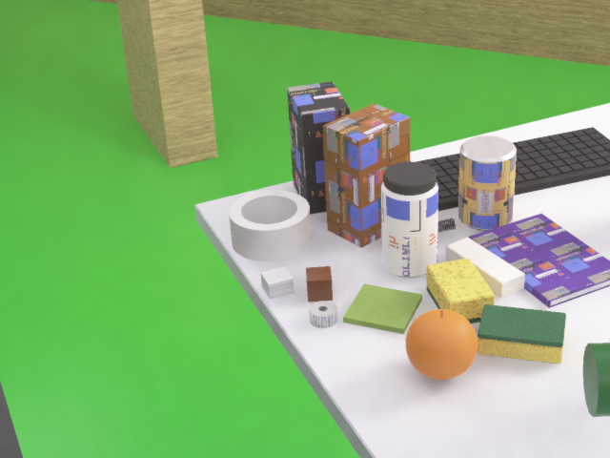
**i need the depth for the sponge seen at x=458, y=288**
1.30 m

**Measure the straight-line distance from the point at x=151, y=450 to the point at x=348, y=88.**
2.08 m

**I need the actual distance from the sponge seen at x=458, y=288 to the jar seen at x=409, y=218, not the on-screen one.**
0.11 m

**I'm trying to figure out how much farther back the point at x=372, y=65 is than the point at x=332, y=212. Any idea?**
2.95 m

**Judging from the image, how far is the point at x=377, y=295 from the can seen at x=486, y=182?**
0.22 m

